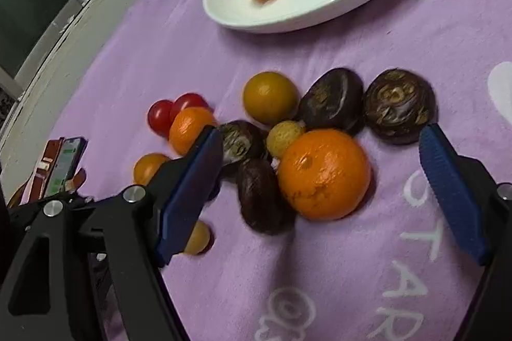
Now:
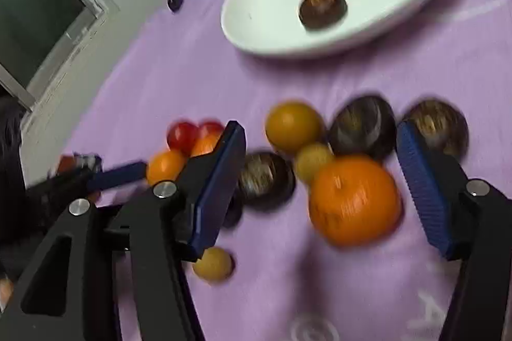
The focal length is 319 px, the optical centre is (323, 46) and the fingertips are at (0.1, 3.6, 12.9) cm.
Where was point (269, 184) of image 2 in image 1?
[247, 154]
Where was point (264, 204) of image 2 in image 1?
[240, 175]
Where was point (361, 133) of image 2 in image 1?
[327, 105]
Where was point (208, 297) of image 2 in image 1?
[188, 273]
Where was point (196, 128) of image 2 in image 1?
[176, 103]
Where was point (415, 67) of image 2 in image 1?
[389, 41]
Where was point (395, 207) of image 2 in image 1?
[365, 178]
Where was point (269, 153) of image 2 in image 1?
[246, 123]
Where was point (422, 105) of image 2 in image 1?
[386, 75]
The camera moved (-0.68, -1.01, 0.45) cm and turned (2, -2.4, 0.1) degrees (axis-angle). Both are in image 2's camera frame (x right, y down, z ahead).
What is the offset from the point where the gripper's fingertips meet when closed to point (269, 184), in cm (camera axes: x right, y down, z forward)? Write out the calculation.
Match in image 1: (247, 154)
Lens distortion: too large to triangulate
Estimated depth ≈ 16.8 cm
Right of the camera ≈ -3.1 cm
Down from the camera ≈ 7.9 cm
From the fingertips = (right, down, depth) - fingertips = (-3.1, 7.9, 16.8) - (0.1, 3.6, 12.9) = (-3.2, 4.3, 3.9) cm
Between the fingers? no
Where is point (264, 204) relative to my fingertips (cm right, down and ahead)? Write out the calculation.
Match in image 1: (240, 175)
Lens distortion: too large to triangulate
Estimated depth ≈ 16.7 cm
Right of the camera ≈ -3.5 cm
Down from the camera ≈ 9.2 cm
From the fingertips = (right, down, depth) - fingertips = (-3.5, 9.2, 16.7) - (0.1, 3.6, 12.9) = (-3.6, 5.6, 3.8) cm
Between the fingers? no
